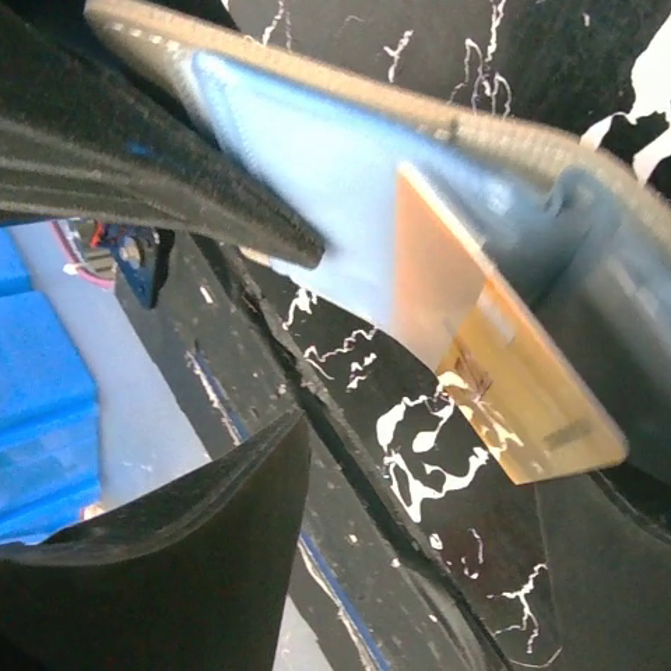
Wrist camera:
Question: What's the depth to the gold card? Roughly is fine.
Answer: 11 centimetres

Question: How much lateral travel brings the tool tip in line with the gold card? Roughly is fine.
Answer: 1 centimetre to the right

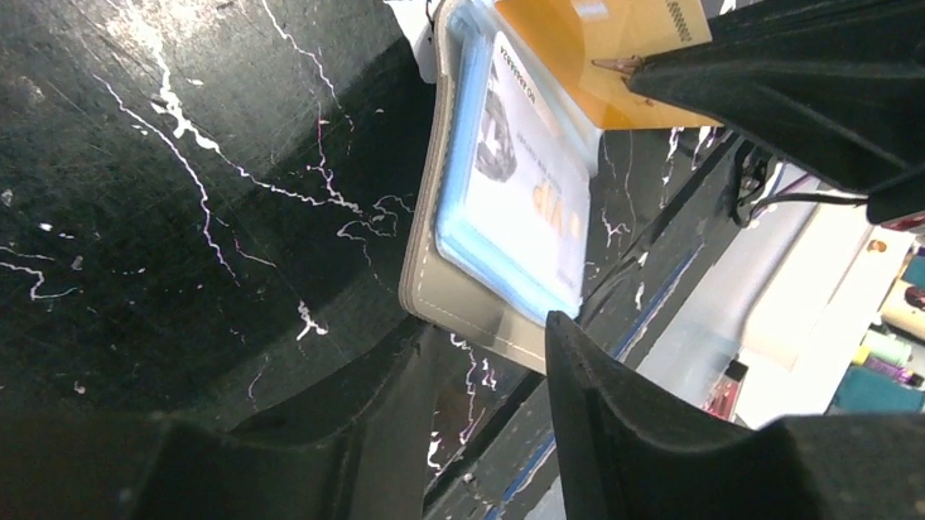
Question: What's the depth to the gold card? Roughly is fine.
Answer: 15 centimetres

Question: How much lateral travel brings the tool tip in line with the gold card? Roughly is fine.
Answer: 4 centimetres to the right

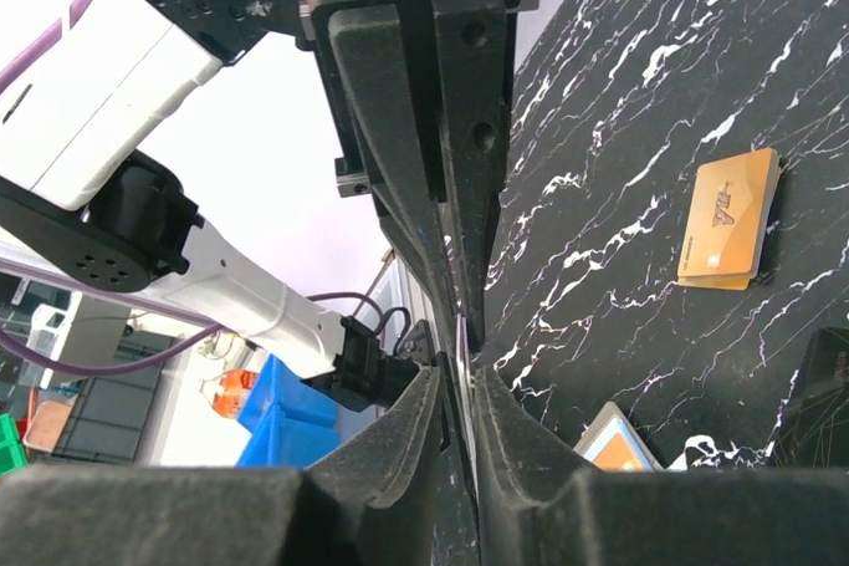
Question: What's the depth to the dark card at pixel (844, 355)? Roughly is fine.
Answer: 28 centimetres

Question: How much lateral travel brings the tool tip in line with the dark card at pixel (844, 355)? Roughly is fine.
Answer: 20 centimetres to the right

